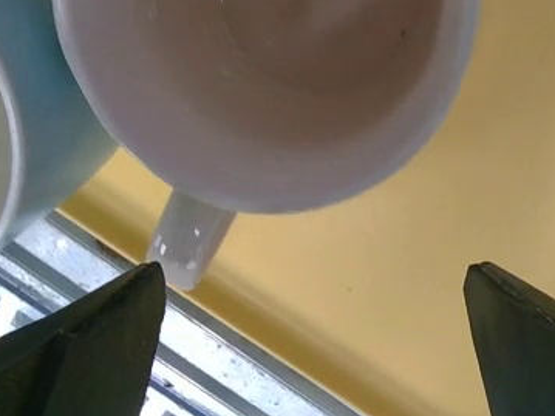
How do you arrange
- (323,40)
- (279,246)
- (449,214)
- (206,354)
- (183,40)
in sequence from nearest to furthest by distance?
(183,40) → (323,40) → (449,214) → (279,246) → (206,354)

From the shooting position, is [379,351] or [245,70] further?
[379,351]

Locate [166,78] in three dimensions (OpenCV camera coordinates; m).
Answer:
(-0.028, -0.033, 0.155)

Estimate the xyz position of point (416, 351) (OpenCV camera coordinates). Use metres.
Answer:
(0.057, 0.059, 0.245)

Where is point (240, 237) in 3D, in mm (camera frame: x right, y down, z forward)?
(-14, 12, 243)

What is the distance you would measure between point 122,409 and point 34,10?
8.7 cm

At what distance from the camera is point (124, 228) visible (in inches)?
9.89

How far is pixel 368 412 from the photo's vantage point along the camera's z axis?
253 mm

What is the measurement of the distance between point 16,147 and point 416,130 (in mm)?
82

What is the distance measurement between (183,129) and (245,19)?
5.6cm

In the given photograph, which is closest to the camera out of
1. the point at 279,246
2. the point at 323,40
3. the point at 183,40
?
the point at 183,40

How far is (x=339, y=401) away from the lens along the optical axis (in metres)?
0.267

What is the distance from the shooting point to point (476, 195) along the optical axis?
0.214 metres

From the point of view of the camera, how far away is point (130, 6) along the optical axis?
0.478ft

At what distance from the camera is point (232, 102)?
6.62 inches

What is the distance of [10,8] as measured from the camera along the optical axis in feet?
0.421

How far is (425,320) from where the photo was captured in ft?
0.782

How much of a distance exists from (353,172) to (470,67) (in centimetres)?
9.0

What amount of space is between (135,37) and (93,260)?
0.141 meters

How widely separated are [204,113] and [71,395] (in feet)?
0.269

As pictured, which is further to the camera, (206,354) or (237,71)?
(206,354)

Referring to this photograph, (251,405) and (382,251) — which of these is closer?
(382,251)

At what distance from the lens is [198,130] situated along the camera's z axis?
0.499 feet
